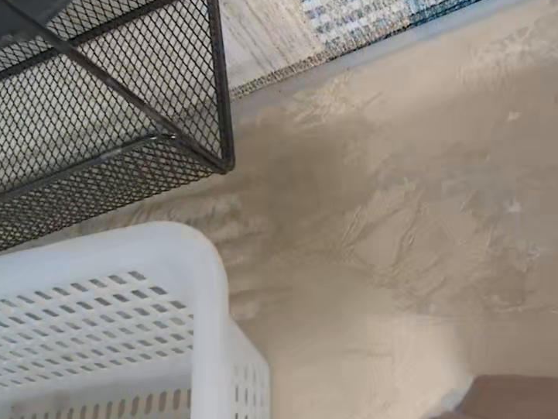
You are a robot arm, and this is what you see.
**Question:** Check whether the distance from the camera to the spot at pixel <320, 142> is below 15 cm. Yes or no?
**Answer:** No

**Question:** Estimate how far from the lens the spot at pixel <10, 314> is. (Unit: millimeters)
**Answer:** Estimated at 298 mm.

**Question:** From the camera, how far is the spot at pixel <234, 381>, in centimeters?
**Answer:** Maybe 20.1 cm.

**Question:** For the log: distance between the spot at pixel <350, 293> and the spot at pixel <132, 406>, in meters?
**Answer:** 0.144 m

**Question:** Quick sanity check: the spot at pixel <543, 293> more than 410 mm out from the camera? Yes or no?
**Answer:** No

